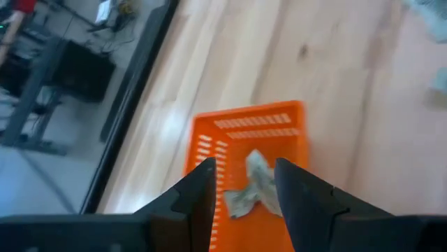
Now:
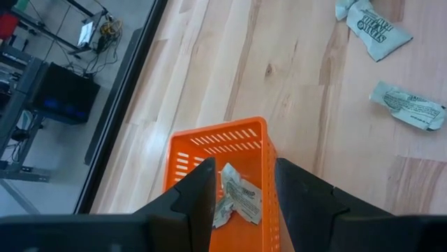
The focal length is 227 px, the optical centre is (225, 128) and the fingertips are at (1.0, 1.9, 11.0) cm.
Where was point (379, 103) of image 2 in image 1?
[441, 91]
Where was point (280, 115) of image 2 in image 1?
[315, 101]
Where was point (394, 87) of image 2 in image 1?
out of view
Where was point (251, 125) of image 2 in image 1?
[286, 110]
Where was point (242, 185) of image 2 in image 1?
[270, 174]
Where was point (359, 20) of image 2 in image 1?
out of view
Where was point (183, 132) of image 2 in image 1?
[206, 114]
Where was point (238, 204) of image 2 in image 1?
[263, 194]
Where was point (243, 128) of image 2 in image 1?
[275, 112]
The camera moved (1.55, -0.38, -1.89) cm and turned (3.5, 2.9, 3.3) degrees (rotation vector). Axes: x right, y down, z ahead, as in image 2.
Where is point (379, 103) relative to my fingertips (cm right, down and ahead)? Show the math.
In image 1: (441, 91)
Lens distortion: small
Corrected for the turn = (441, 91) rotated by (-3.5, -2.9, -3.3) degrees = (416, 95)
Parallax in x = 416 - 379 = 37 px
Pixels from centre = 416 - 225 = 191 px
Depth = (focal length · move right - pixels from centre · move ahead) / parallax = (227 · 1.55 - 191 · (-1.89)) / 37 = (351.85 - (-360.99)) / 37 = 712.84 / 37 = 19.3 cm
Right of the camera ≈ 13.3 cm
Down from the camera ≈ -2.1 cm
Offset = (right, down, depth) - fingertips = (13.3, -2.1, 19.3) - (1.0, 1.9, 11.0) = (12.3, -4.0, 8.3) cm
If I closed now, would that point be between the fingertips? no
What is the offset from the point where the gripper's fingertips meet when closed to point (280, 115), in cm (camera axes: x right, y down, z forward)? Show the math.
In image 1: (315, 101)
Lens distortion: small
Corrected for the turn = (315, 101) rotated by (-3.5, -2.9, -3.3) degrees = (300, 111)
Parallax in x = 300 - 280 = 20 px
Pixels from centre = 300 - 225 = 75 px
Depth = (focal length · move right - pixels from centre · move ahead) / parallax = (227 · 1.55 - 75 · (-1.89)) / 20 = (351.85 - (-141.75)) / 20 = 493.6 / 20 = 24.7 cm
Right of the camera = (x - centre x) · depth / focal length = (280 - 225) · 24.7 / 227 = 6.0 cm
Down from the camera = (y - centre y) · depth / focal length = (115 - 128) · 24.7 / 227 = -1.4 cm
Offset = (right, down, depth) - fingertips = (6.0, -1.4, 24.7) - (1.0, 1.9, 11.0) = (5.0, -3.3, 13.7) cm
If I closed now, would that point be between the fingertips? no
